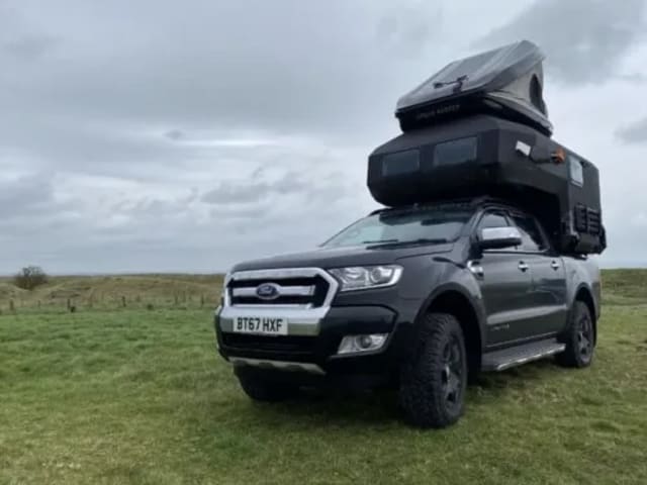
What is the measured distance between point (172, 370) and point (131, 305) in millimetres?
12825

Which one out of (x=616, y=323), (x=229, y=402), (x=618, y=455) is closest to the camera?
(x=618, y=455)

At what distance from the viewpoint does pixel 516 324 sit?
5070 mm

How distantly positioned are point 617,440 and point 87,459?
3.39 meters

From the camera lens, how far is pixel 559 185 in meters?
6.39

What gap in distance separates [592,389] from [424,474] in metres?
2.74

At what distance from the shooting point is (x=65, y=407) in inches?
199

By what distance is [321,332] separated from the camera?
364 cm

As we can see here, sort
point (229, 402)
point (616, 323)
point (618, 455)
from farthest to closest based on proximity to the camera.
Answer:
point (616, 323)
point (229, 402)
point (618, 455)

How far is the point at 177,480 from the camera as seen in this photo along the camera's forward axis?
130 inches

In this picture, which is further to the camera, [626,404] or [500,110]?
[500,110]

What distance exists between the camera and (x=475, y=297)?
445cm

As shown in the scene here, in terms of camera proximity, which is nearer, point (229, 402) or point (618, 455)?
point (618, 455)

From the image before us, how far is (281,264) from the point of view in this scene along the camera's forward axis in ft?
13.3

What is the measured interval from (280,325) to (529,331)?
2.66 m

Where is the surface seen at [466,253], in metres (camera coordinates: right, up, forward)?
(1.10, -0.08, 4.49)

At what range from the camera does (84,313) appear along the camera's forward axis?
13852mm

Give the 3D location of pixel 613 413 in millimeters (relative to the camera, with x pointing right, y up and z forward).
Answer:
(2172, -1285, 4395)

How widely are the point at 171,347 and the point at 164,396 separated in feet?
8.67

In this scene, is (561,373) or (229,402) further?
(561,373)

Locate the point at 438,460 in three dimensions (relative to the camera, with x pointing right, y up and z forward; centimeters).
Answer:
(67, -127, 342)

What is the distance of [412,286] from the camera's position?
384 centimetres

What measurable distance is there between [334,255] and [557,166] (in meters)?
3.58
